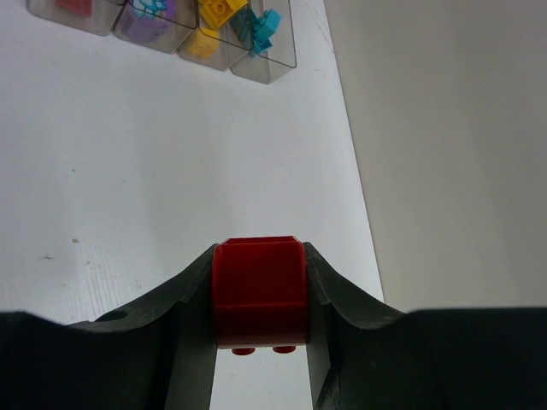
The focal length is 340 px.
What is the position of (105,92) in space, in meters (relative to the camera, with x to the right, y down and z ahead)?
(-0.184, -0.125, 0.364)

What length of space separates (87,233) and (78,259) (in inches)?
1.03

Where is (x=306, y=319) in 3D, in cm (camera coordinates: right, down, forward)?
(1.0, 3.7, 11.1)

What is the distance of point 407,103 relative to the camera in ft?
1.849

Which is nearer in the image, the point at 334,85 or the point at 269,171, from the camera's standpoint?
the point at 269,171

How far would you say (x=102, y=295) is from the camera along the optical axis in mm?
333

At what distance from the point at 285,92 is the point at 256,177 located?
162 mm

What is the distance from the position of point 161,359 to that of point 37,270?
1.005 feet

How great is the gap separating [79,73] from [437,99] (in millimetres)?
494

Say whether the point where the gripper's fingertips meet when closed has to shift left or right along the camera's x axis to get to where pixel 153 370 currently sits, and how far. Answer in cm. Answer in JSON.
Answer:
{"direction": "left", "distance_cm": 1.7}

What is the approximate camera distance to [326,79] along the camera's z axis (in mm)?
625

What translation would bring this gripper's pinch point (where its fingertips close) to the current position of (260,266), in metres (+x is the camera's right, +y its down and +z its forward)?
(0.000, 0.002, -0.030)

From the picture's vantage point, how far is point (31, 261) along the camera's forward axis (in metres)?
0.299

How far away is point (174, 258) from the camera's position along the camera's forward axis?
38.6cm

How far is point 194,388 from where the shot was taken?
8.8cm

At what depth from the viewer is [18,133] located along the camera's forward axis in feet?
1.010

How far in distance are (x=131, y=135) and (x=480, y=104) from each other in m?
0.478

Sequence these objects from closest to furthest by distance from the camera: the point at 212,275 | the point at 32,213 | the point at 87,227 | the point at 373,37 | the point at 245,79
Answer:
the point at 212,275, the point at 32,213, the point at 87,227, the point at 245,79, the point at 373,37

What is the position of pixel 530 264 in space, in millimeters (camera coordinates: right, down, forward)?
(355, 79, 464)

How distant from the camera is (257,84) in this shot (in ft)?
1.674

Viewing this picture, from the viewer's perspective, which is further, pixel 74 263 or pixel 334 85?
pixel 334 85

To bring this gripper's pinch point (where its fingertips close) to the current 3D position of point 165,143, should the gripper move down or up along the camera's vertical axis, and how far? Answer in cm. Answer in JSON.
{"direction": "up", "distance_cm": 9.6}

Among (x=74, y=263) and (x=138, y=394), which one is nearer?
(x=138, y=394)

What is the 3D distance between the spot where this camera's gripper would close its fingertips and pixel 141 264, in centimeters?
25.7

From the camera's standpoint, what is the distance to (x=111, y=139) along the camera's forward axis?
36.1 cm

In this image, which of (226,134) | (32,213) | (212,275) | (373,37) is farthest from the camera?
(373,37)

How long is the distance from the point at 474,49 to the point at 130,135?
19.18 inches
